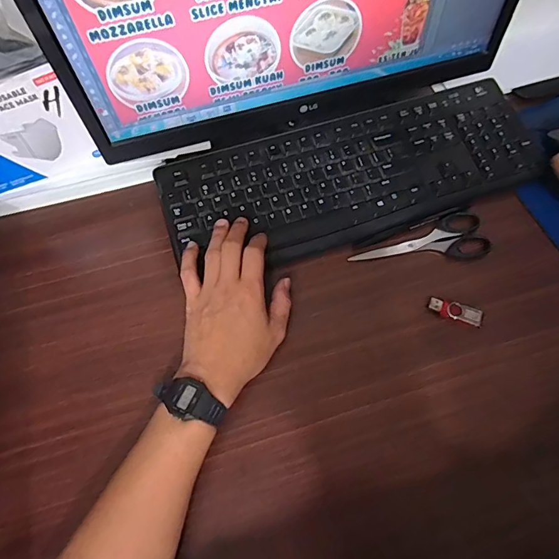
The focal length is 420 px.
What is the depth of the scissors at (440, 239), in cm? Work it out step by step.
Edges: (351, 256), (486, 254)
Real size parallel to the image plane: about 15.0 cm
Apparent size = sqrt((486 - 351)^2 + (256 - 254)^2) = 135 px
Distance from the camera = focal length * real size / apparent size = 420 * 15.0 / 135 = 46.7 cm
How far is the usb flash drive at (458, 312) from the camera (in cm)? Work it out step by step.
Edges: (427, 303), (482, 319)
Real size parallel to the image plane: about 5.9 cm
Apparent size = sqrt((482 - 427)^2 + (319 - 303)^2) = 57 px
Distance from the camera = focal length * real size / apparent size = 420 * 5.9 / 57 = 43.5 cm
